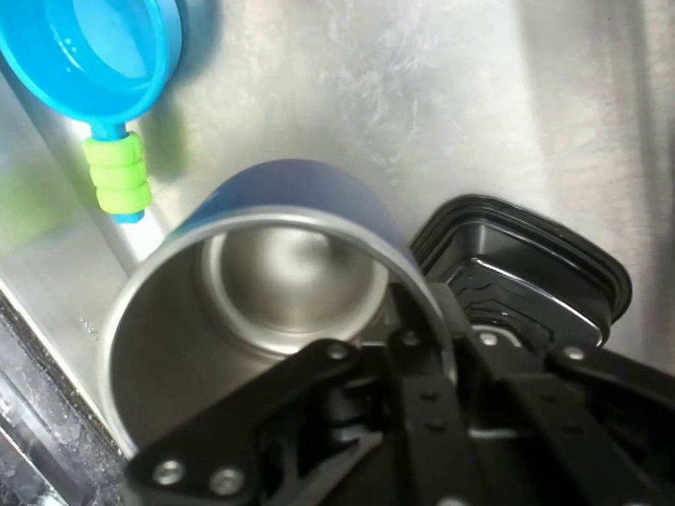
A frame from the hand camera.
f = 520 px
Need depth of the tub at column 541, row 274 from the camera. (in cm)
That's 33.9 cm.

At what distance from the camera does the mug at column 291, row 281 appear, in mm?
Roughly 219 mm.

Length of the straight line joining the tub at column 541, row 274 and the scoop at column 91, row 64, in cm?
Somewhere around 34.5 cm.

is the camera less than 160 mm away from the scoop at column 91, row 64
No

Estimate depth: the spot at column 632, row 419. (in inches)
Approximately 4.3 in.

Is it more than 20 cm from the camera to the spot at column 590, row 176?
Yes

